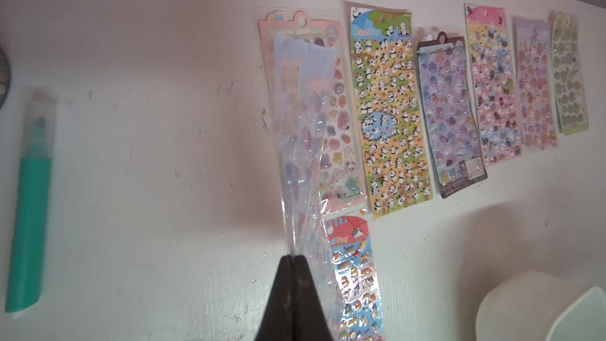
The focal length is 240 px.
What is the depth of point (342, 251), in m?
0.257
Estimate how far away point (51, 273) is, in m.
0.171
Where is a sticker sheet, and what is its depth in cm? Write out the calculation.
Pixel: (493, 74)
Opposite edges: (485, 6), (503, 160)
Apparent size = √((503 - 485)² + (160 - 6)²) = 155 px
Actual size ≈ 21.8 cm
Distance from the camera = focal length · actual size / apparent size = 240 · 21.8 / 155 = 33.8 cm
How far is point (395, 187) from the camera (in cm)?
28.1
